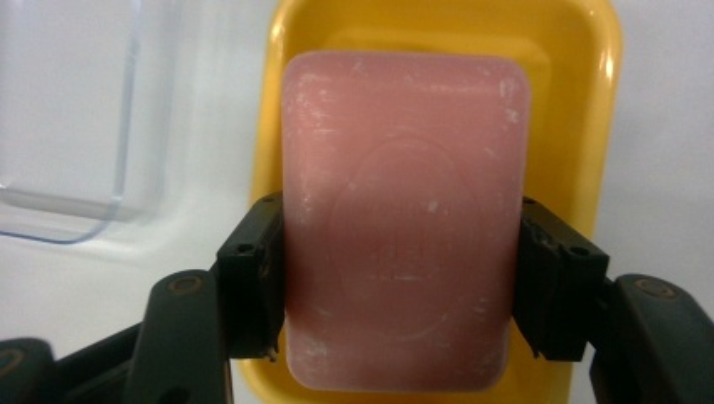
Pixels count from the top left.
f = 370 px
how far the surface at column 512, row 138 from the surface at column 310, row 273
4.6 cm
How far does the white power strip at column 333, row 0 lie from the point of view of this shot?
not in frame
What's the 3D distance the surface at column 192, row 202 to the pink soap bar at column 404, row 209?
10.6 cm
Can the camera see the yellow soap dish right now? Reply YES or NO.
YES
